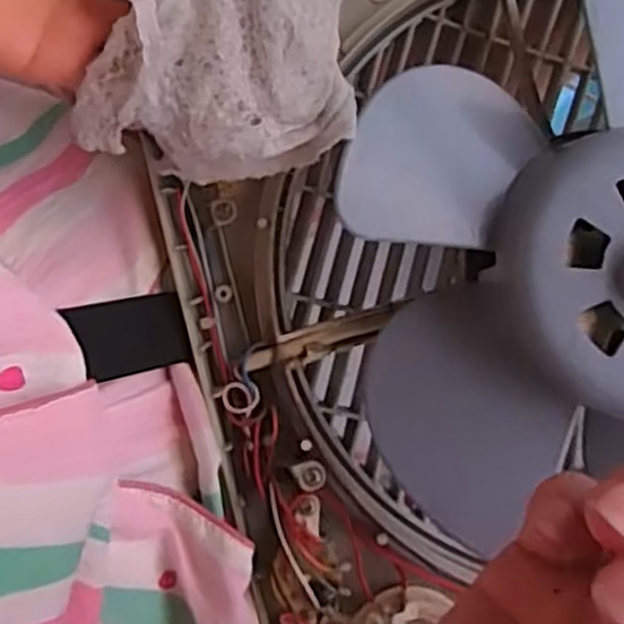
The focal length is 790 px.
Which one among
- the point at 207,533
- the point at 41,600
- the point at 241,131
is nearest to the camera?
the point at 41,600

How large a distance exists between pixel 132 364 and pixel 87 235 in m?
0.059

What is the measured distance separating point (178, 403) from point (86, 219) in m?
0.089

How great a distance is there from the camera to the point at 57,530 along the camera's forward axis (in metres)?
0.257

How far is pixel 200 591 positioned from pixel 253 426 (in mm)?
65

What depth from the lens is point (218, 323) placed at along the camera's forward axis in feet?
1.200

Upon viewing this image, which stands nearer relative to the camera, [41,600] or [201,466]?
[41,600]

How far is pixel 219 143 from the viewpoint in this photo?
0.925 feet

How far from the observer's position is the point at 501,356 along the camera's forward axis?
327 mm

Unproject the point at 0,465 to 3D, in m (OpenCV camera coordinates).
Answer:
(-0.093, 0.043, 0.248)

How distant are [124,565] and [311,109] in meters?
0.185

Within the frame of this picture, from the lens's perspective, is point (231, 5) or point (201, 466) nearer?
point (231, 5)

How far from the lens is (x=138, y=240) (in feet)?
1.162

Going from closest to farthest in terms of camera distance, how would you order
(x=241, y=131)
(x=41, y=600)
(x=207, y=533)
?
(x=41, y=600)
(x=241, y=131)
(x=207, y=533)

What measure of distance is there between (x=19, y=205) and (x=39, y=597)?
15.7 cm

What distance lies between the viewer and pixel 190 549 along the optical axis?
0.339m

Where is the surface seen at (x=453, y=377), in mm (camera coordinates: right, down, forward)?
(56, 23, 330)

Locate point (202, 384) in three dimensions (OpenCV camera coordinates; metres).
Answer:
(-0.047, 0.028, 0.353)

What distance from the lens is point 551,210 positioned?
290 millimetres

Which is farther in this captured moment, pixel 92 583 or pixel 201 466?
pixel 201 466

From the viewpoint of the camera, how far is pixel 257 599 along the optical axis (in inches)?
14.28

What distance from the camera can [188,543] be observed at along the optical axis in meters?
0.339

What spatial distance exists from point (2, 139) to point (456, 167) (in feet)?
0.667
